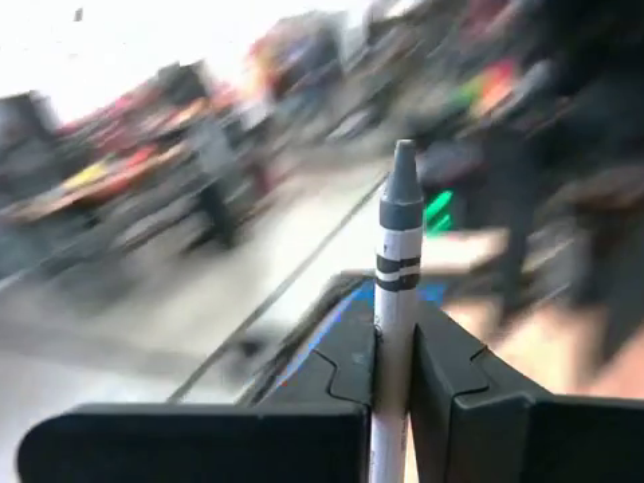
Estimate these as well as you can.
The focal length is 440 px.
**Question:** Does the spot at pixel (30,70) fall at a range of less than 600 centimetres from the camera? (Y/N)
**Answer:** Y

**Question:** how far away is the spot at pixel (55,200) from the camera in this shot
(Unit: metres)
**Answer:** 3.351 metres

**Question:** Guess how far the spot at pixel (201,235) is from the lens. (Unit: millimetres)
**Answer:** 3982 millimetres

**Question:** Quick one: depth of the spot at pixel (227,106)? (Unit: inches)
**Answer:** 160.8 inches

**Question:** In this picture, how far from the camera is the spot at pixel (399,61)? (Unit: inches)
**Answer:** 157.8 inches

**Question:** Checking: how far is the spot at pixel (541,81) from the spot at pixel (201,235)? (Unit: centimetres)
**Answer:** 398.8 centimetres

